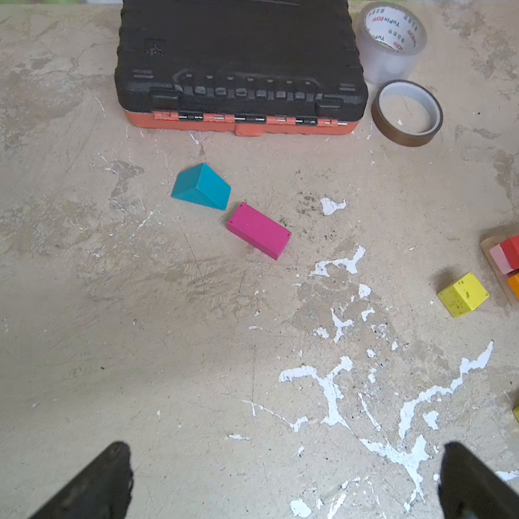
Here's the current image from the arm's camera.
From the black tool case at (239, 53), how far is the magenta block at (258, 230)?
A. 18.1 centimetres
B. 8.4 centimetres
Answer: A
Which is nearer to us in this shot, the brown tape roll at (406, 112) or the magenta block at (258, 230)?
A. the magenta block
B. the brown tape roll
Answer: A
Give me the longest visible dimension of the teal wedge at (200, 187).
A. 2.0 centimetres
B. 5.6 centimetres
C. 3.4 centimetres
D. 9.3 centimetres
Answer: B
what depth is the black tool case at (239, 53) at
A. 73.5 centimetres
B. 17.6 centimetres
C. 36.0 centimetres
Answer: C
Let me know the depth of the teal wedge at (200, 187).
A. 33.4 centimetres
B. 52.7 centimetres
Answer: A
